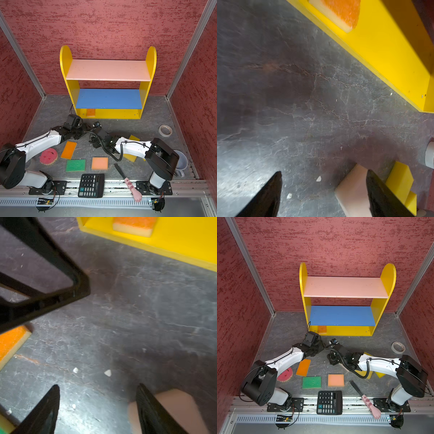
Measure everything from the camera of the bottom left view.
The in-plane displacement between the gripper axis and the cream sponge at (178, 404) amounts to 0.09 meters to the right and 0.04 meters down.
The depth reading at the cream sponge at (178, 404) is 0.13 meters.
